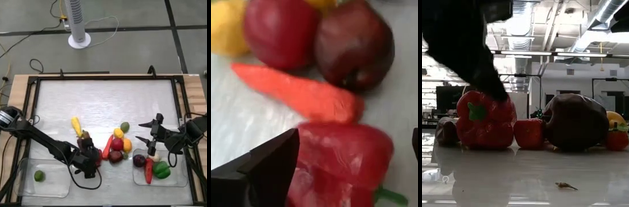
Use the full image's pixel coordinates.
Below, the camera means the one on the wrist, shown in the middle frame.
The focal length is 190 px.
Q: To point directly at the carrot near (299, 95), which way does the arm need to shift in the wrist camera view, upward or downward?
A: up
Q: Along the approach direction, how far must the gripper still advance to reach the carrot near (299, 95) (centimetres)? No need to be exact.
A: 5
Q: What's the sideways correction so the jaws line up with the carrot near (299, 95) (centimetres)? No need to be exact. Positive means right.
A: -4
